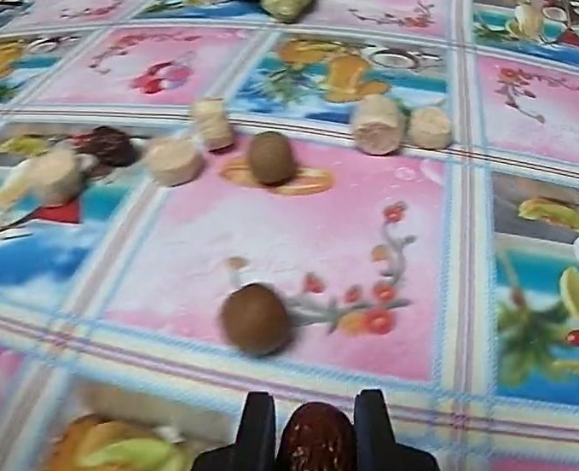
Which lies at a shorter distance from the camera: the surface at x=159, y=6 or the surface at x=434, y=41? the surface at x=434, y=41
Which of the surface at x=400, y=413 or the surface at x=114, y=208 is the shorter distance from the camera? the surface at x=400, y=413
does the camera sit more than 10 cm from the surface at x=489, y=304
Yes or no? yes
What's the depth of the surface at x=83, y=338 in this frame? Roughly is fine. about 18 cm
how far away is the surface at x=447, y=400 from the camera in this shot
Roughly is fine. about 16 cm
